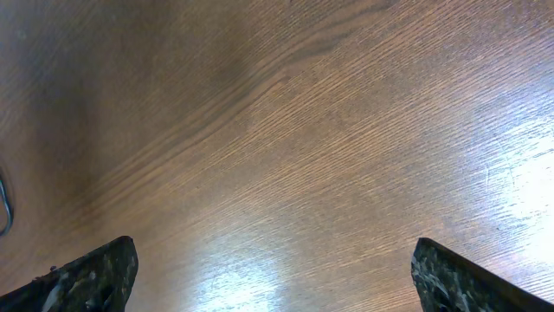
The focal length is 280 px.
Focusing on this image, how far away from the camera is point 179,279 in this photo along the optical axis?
0.358m

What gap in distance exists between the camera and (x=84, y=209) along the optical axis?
377 millimetres

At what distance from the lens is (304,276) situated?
29.8cm

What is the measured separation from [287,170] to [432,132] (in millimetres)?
127

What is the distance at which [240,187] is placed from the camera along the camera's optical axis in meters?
0.292

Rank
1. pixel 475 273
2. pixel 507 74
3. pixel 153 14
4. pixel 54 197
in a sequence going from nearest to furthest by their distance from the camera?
1. pixel 475 273
2. pixel 507 74
3. pixel 153 14
4. pixel 54 197

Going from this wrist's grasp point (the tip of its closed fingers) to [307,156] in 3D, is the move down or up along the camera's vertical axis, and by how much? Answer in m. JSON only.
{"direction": "up", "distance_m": 0.033}

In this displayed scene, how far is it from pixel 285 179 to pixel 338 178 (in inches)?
1.99

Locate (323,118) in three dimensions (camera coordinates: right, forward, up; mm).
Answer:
(43, 246, 32)

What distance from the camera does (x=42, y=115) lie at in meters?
0.352

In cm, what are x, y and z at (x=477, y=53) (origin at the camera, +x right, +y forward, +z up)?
(14.5, 19.9, 7.3)

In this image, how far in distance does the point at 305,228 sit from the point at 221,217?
9.5 centimetres

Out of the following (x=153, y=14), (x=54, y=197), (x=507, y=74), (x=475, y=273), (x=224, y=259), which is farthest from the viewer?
(x=54, y=197)

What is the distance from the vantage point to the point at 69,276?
0.216ft

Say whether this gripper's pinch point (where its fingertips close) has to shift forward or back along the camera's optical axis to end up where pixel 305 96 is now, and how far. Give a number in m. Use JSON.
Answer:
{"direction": "forward", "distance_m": 0.150}

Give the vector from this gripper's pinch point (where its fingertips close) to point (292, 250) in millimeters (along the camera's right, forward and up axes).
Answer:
(19, 199, -66)

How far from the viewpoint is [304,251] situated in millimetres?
290

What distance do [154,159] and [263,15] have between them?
0.194m

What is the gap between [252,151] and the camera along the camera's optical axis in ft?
0.905

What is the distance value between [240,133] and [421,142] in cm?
16.1

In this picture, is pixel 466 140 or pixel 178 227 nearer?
pixel 466 140

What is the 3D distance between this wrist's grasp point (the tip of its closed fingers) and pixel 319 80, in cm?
17.7

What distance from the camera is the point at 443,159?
225mm

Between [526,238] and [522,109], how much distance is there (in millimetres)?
105

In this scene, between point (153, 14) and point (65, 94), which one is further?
point (65, 94)

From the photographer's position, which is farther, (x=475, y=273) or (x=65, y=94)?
(x=65, y=94)

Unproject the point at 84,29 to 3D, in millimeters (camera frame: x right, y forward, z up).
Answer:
(-203, 297, 133)
